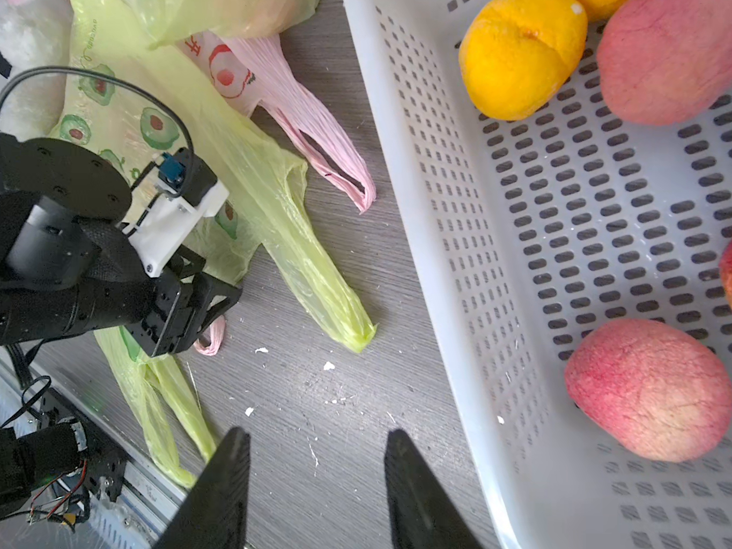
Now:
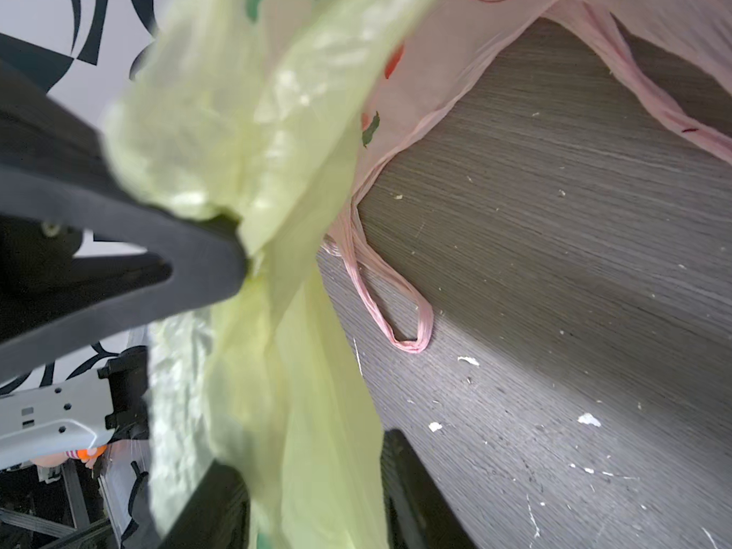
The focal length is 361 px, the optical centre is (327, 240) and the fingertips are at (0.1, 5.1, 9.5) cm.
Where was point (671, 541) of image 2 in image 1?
[376, 428]
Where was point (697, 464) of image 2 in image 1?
[378, 372]
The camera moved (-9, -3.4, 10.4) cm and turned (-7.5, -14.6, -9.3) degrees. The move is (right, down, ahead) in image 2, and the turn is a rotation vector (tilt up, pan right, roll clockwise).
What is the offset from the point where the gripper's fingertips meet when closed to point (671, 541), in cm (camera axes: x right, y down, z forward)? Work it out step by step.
In image 1: (376, 428)
Lens distortion: small
Corrected for the turn = (376, 428) rotated by (7.5, 14.6, 9.3) degrees = (441, 393)
Shift in x = 441 - 671 = -230 px
Pixels from centre = 441 - 327 = 114 px
Depth = (focal length * move right - pixels from centre * move ahead) / shift = (361 * (-9) - 114 * 10.4) / (-230) = (-3249 - 1185.6) / (-230) = -4434.6 / (-230) = 19.3 cm
Right of the camera ~ 18.5 cm
Down from the camera ~ 15.0 cm
Offset = (right, down, depth) - fingertips = (18.5, 15.0, 19.3) - (0.1, 5.1, 9.5) = (18.4, 9.9, 9.8) cm
Would the fingertips close on that exact spot? no
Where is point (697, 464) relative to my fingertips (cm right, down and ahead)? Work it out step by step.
In image 1: (378, 372)
Lens distortion: small
Corrected for the turn = (378, 372) rotated by (7.5, 14.6, 9.3) degrees = (454, 341)
Shift in x = 454 - 697 = -243 px
Pixels from centre = 454 - 327 = 127 px
Depth = (focal length * move right - pixels from centre * move ahead) / shift = (361 * (-9) - 127 * 10.4) / (-243) = (-3249 - 1320.8) / (-243) = -4569.8 / (-243) = 18.8 cm
Right of the camera ~ 19.4 cm
Down from the camera ~ 10.8 cm
Offset = (right, down, depth) - fingertips = (19.4, 10.8, 18.8) - (0.1, 5.1, 9.5) = (19.3, 5.7, 9.3) cm
Would the fingertips close on that exact spot? no
